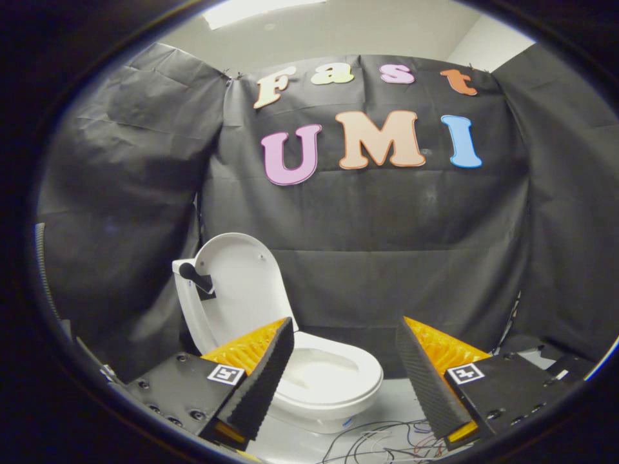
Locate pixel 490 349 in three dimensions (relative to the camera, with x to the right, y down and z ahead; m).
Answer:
(0.816, 0.649, 0.559)

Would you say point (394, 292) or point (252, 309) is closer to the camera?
point (252, 309)

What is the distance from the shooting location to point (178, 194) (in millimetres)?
792

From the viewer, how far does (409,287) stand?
72.3 centimetres

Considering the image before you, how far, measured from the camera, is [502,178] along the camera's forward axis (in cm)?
57.5

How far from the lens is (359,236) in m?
0.788

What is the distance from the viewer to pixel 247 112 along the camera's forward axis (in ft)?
3.083

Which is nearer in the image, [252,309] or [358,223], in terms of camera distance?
[252,309]

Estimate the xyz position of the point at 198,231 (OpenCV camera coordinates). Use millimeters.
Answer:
(-537, -8, 913)

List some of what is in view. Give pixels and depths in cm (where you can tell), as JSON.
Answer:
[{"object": "pale floor", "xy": [398, 403]}, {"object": "small white plastic toilet", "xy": [326, 380], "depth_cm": 39.3}, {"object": "black cloth wall", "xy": [385, 257], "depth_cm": 75.6}]

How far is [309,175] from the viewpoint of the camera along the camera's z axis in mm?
828

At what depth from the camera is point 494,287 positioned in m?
0.581

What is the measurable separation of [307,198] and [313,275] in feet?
1.163

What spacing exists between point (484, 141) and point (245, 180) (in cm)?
109.0

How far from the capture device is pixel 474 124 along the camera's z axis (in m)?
0.584

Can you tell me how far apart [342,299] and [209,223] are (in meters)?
0.728

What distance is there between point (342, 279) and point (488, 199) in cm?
70.9
